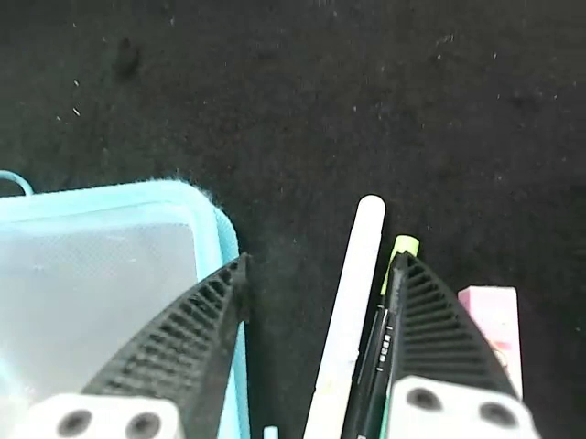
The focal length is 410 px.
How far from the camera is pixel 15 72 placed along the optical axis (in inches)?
9.32

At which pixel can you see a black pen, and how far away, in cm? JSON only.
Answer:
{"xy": [379, 360], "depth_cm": 15.3}

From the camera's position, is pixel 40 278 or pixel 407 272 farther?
pixel 40 278

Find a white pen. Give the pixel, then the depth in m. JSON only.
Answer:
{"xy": [353, 302], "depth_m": 0.158}

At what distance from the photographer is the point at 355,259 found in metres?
0.164

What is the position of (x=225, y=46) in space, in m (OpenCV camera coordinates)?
(-0.040, -0.093, 0.221)

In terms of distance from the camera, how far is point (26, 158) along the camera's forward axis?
216 millimetres

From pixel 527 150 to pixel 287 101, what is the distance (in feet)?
0.365

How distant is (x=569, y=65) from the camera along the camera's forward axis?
188mm

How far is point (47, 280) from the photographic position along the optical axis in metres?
0.192

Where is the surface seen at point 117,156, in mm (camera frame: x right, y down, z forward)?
(-92, -32, 208)

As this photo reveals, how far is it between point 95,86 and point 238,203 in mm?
110

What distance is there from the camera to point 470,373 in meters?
0.087

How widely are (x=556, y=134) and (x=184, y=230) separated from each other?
0.169m

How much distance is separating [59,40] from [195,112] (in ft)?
0.339

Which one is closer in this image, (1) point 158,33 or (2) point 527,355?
(2) point 527,355

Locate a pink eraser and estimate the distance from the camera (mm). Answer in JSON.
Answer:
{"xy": [494, 320], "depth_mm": 140}

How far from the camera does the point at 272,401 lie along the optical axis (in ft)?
0.533

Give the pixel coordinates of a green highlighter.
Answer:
(405, 247)

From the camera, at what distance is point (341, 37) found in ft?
0.694
